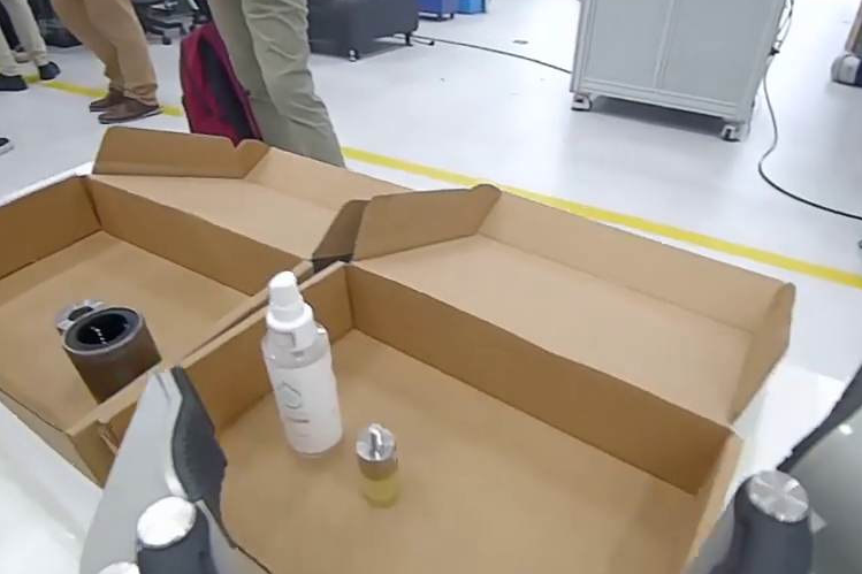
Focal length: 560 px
8 cm wide hole, the slim white spray bottle pass or not -> Yep.
How far away from the viewer does the slim white spray bottle sit (cm)? Tell me briefly. -> 34.2 cm, roughly.
I want to know how far the small brass-coloured fitting is from the camera. Measure in cm. Tell me briefly. -> Roughly 33.8 cm from the viewpoint.
